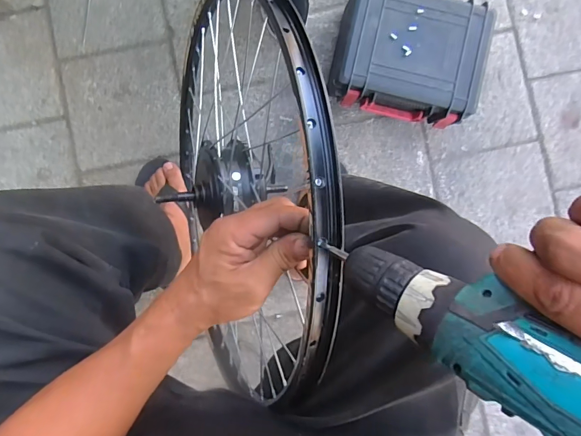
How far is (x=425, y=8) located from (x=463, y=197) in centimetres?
38.2

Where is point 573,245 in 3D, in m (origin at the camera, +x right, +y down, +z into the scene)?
(0.123, 0.011, 0.194)

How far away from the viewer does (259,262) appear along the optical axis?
32.4 cm

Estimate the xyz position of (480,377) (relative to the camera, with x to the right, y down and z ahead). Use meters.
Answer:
(0.094, 0.079, 0.223)

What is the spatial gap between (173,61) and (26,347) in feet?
2.062

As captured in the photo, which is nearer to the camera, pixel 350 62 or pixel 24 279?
pixel 24 279

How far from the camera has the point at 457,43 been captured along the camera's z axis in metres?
0.742

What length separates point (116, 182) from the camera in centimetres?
76.5

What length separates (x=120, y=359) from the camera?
31.7 cm

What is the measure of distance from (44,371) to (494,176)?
0.861m

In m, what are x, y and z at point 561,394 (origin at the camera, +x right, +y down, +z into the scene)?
(0.119, 0.078, 0.202)

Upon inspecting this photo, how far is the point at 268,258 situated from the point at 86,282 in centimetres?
21.1

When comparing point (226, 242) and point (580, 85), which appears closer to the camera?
point (226, 242)

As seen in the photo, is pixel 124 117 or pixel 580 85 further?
pixel 580 85

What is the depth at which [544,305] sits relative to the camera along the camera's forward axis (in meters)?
0.211

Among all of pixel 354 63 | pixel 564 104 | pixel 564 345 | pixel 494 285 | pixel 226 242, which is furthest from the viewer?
pixel 564 104

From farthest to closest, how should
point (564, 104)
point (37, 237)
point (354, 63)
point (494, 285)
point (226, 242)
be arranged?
point (564, 104), point (354, 63), point (37, 237), point (226, 242), point (494, 285)

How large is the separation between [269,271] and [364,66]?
0.529 meters

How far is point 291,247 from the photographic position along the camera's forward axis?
0.325 m

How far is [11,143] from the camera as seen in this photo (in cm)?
72.3

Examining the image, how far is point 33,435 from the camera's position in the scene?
291 millimetres

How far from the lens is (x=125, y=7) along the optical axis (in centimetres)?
76.2

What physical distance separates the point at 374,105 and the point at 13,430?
2.433 ft
